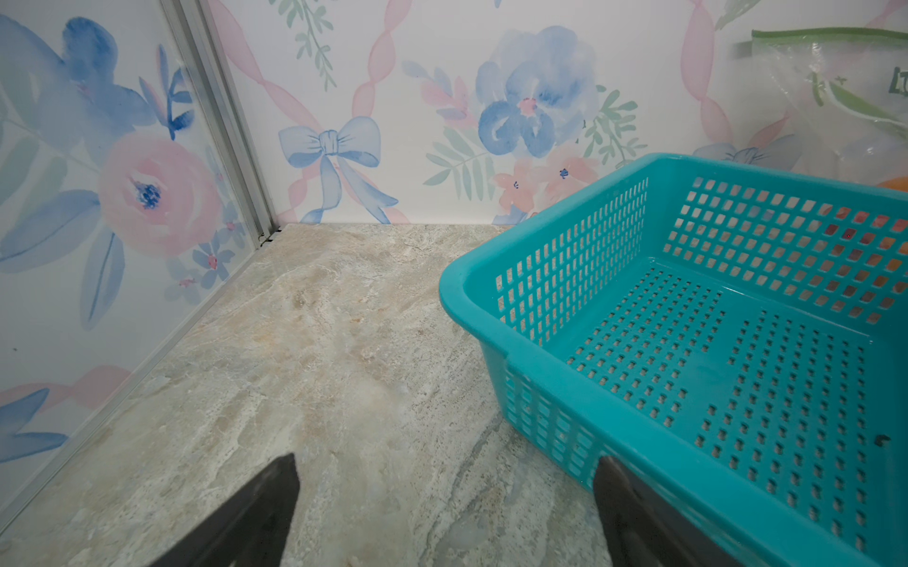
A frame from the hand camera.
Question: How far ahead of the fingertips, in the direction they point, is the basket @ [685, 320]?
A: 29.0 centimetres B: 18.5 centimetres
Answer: B

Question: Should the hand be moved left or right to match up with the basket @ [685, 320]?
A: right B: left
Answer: A

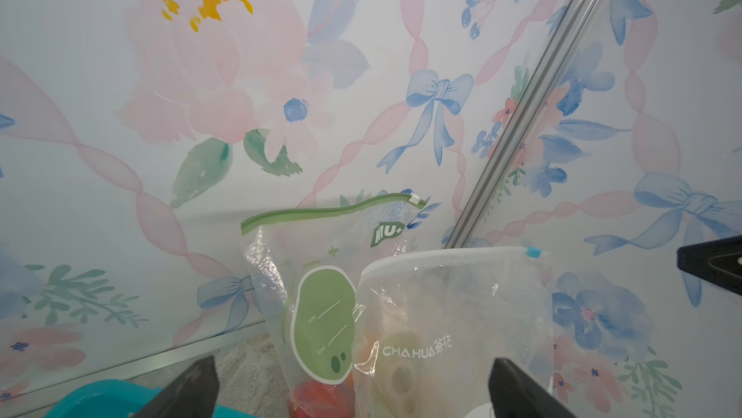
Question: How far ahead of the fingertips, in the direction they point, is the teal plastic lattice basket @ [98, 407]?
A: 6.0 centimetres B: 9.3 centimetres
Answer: B

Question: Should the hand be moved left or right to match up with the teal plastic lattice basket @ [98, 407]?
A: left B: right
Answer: A

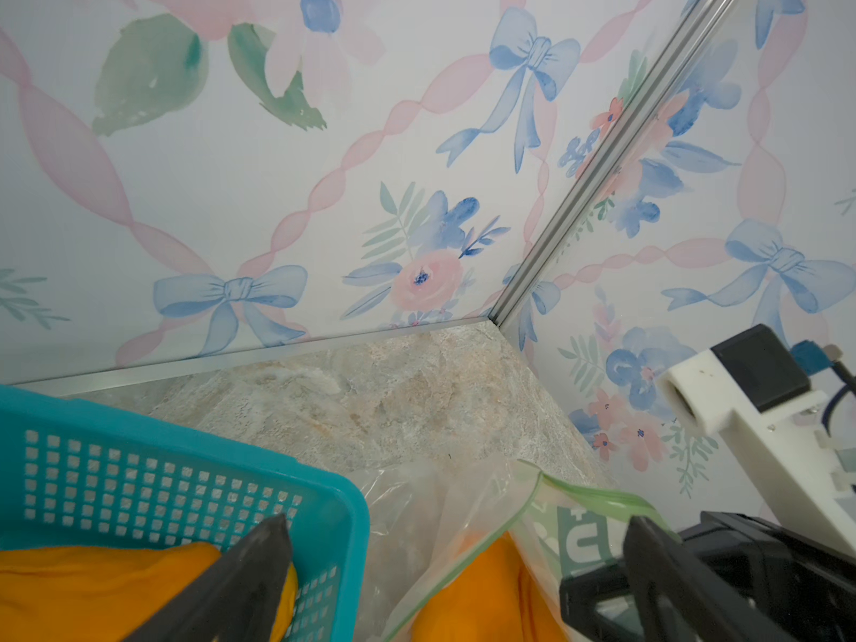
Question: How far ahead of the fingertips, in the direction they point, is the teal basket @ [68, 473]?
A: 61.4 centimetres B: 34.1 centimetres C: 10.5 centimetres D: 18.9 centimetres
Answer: C

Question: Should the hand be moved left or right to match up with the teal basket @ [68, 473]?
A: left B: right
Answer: A

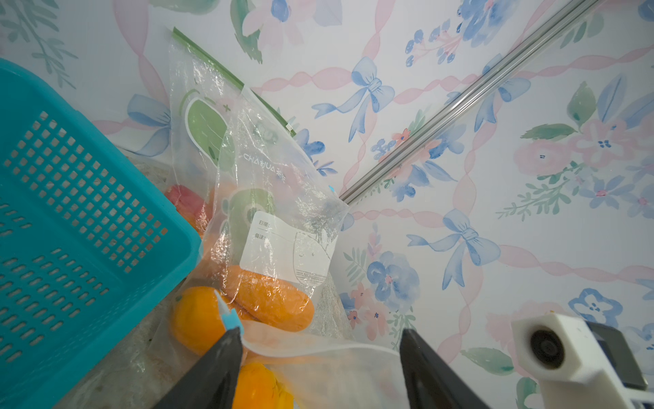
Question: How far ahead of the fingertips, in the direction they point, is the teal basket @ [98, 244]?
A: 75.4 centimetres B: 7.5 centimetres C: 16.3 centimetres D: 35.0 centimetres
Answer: C

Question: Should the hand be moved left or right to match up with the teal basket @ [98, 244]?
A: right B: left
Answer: B

